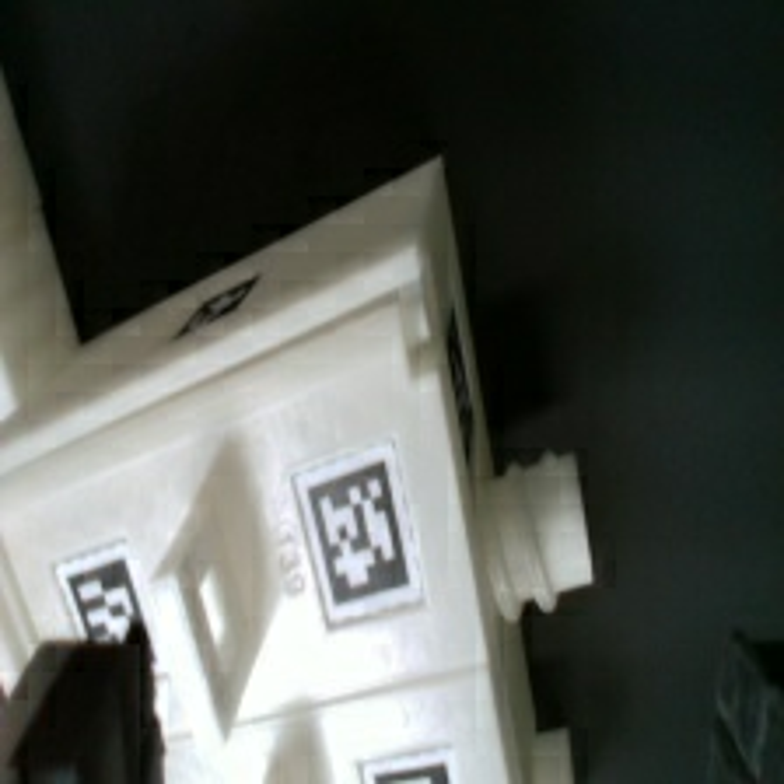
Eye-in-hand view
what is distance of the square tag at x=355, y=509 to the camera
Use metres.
0.13 m.
